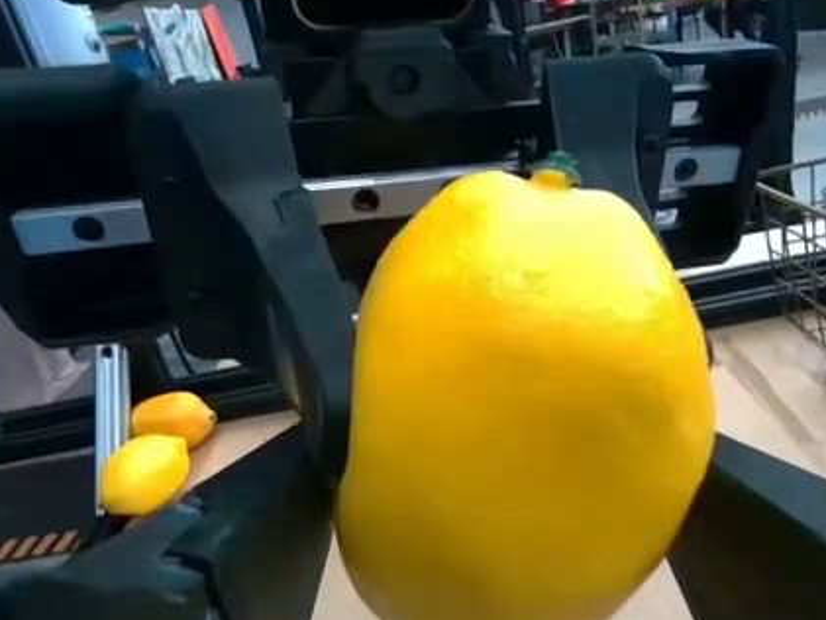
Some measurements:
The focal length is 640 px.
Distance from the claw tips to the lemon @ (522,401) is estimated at 4.1 centimetres.
